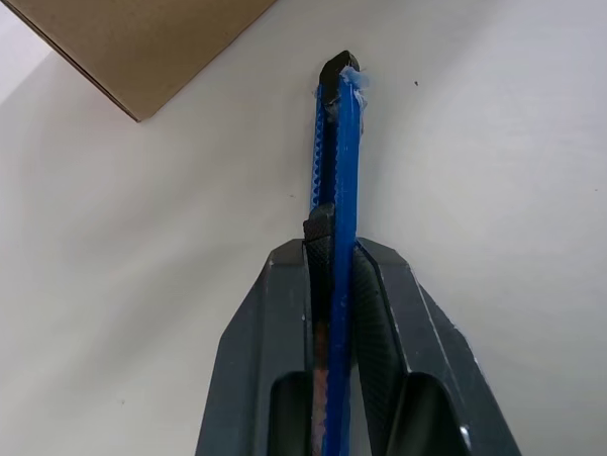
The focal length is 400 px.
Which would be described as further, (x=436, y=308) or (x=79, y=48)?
(x=79, y=48)

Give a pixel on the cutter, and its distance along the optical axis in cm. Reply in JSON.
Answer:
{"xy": [335, 164], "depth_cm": 9.9}

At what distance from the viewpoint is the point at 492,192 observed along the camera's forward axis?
0.09 metres

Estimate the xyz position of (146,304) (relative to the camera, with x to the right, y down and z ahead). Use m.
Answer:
(-0.042, 0.021, 0.107)

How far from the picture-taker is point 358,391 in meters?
0.09

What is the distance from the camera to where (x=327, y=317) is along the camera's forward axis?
8.8cm

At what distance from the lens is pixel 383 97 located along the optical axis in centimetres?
10.7

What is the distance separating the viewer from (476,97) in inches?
3.88

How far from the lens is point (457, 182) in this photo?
0.09 metres

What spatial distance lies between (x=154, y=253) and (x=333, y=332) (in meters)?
0.06

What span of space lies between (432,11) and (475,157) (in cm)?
4.9

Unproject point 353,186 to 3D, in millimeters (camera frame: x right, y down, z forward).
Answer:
(12, -10, 95)

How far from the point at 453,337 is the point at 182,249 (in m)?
0.07

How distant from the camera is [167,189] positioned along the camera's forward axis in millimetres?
120

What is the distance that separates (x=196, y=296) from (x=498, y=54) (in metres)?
0.10

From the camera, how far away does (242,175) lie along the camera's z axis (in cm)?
11.1

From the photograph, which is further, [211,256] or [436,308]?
[211,256]
